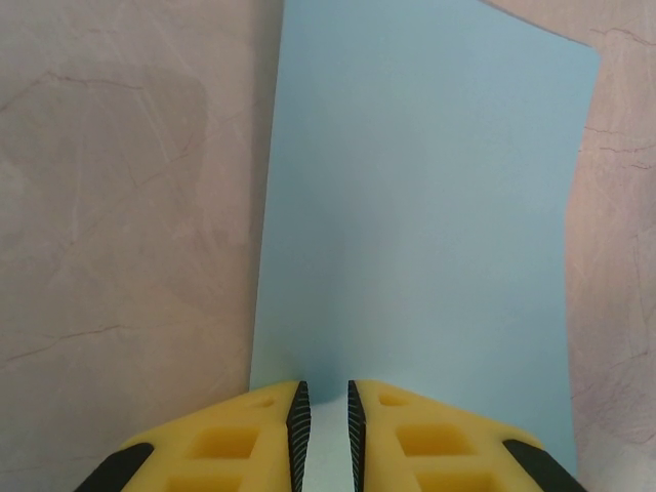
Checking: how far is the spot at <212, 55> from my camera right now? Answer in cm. 6.8 cm, roughly.
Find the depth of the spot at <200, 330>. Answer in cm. 7.9 cm or so.
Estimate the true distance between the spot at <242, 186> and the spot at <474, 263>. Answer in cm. Roughly 6.4 cm in a straight line.
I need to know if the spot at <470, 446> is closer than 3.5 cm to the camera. No
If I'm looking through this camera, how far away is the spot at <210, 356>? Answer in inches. The spot at <210, 356> sits about 3.2 in away.
